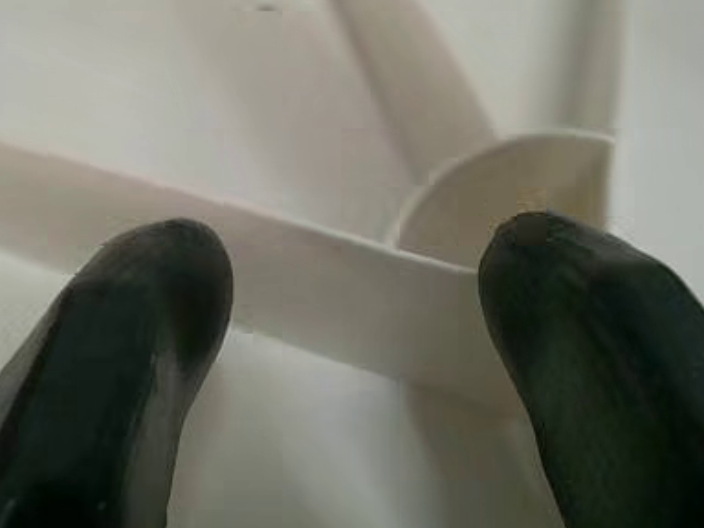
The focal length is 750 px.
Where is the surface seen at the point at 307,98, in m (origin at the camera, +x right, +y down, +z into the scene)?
(-0.010, -0.038, 0.169)

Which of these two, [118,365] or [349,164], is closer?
[118,365]

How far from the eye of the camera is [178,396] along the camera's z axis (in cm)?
7.9

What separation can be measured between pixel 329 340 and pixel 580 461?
50 millimetres

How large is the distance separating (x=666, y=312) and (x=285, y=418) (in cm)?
6.0

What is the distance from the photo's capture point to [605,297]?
2.92 inches

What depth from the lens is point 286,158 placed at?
0.15 m

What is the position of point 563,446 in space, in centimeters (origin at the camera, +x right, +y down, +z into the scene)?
(2.2, 1.9, 8.0)

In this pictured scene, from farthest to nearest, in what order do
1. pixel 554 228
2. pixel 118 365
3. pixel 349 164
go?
pixel 349 164
pixel 554 228
pixel 118 365

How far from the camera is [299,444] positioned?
0.363 ft

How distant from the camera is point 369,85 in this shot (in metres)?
0.17

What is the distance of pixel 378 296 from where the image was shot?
4.49 inches

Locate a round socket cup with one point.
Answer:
(503, 178)

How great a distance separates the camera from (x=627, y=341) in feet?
0.23

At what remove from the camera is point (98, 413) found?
61mm

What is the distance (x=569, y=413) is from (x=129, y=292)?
0.05m

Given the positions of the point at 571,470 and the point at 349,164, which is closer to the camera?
the point at 571,470

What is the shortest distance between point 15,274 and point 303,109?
73 mm
